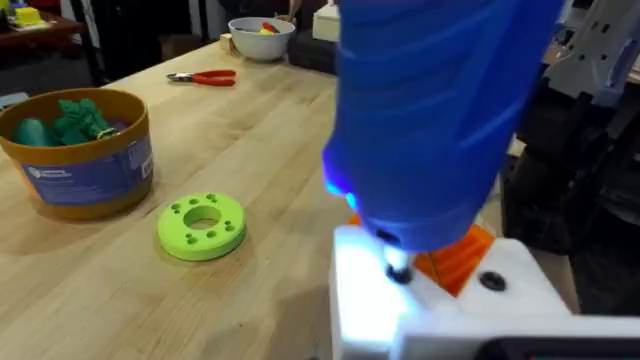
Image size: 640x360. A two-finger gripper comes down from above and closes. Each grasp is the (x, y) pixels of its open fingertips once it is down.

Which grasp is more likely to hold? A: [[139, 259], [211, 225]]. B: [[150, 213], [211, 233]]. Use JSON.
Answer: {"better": "A", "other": "blocked"}

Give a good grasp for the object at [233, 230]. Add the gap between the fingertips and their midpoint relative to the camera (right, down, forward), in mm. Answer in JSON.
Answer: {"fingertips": [[197, 227], [228, 267]], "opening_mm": 68, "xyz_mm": [-107, 64, 370]}

